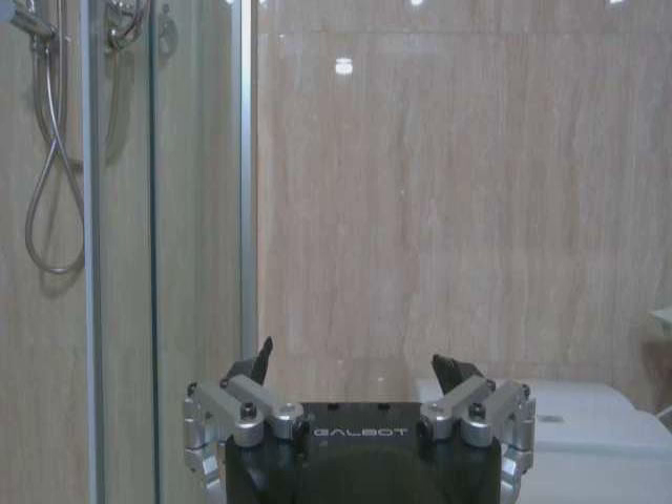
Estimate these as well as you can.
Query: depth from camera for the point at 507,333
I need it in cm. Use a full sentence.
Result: From the lens, the point at 507,333 is about 80.9 centimetres away.
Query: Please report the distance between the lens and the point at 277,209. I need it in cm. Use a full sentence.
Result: The camera is separated from the point at 277,209 by 81.1 centimetres.
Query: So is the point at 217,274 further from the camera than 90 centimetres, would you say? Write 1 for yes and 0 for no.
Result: 0
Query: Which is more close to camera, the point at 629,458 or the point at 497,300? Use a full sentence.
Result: Of the point at 497,300 and the point at 629,458, the one nearer the lens is the point at 629,458.
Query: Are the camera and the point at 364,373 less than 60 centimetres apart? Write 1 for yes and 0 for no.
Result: 0
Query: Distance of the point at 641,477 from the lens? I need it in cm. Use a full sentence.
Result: From where the picture was taken, the point at 641,477 is about 45.6 centimetres away.
